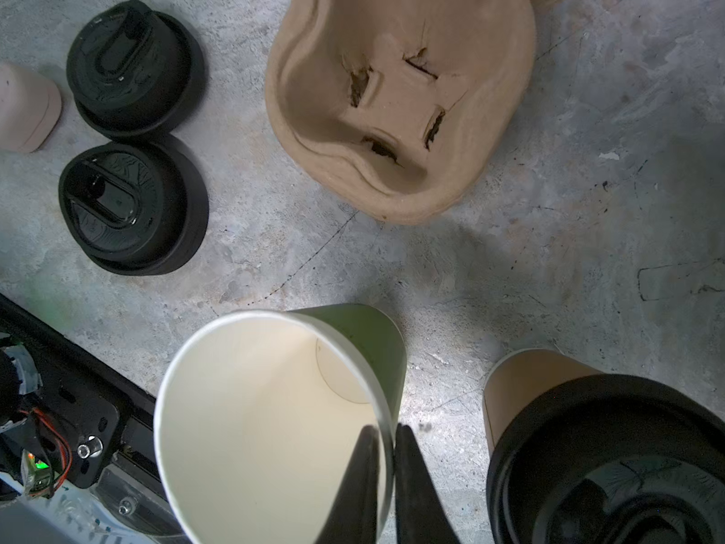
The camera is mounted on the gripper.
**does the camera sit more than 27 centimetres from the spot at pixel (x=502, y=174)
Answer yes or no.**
no

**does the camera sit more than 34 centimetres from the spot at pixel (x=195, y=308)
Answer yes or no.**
no

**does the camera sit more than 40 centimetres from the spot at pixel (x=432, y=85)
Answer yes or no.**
no

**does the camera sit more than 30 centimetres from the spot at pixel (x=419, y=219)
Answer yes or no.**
no

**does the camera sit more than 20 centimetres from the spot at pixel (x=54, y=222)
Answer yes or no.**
yes

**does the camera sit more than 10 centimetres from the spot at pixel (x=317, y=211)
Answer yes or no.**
yes

